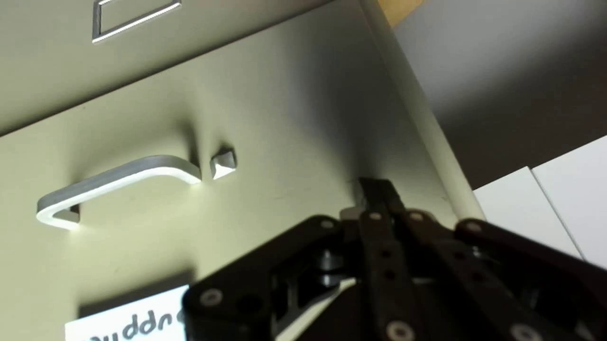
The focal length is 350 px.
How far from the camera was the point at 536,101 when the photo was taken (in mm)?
956

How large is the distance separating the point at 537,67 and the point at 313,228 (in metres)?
1.122

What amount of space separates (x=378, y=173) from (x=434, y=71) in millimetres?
1049

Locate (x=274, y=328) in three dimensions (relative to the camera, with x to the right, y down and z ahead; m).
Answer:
(-0.008, 0.041, 0.090)

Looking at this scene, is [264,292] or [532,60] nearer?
[264,292]

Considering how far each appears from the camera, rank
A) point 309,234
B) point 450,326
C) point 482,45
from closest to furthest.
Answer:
point 450,326 < point 309,234 < point 482,45

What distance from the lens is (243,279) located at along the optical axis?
0.092 m

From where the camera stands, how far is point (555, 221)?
0.681m

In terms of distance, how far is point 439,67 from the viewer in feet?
3.633

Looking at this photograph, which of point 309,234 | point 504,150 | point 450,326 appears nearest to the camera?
point 450,326

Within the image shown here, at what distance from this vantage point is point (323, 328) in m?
0.080

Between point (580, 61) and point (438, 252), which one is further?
point (580, 61)

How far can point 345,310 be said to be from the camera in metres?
0.085

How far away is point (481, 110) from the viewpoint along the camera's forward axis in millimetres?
1045

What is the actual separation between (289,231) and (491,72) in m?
1.141

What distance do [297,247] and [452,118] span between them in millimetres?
1110

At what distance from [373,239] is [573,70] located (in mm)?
1097

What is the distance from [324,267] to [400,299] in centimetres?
4.7

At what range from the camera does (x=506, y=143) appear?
2.985ft

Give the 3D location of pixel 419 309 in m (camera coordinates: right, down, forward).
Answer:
(0.024, 0.030, 0.075)

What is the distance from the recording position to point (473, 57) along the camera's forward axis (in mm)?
1060

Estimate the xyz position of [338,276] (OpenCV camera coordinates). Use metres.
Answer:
(0.012, 0.038, 0.124)

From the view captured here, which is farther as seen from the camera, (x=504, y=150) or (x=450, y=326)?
(x=504, y=150)
